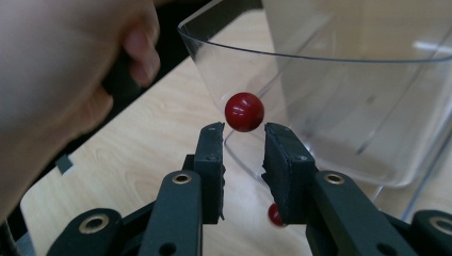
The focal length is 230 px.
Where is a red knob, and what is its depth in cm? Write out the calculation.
Pixel: (244, 111)
Endpoints: (244, 92), (244, 131)
Apparent size = 131 - 92 = 39 px
True size ≈ 1.7 cm
Distance = focal length * true size / apparent size = 230 * 1.7 / 39 = 10.0 cm
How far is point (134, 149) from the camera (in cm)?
33.6
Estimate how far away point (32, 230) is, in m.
0.29
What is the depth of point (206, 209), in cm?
7.7
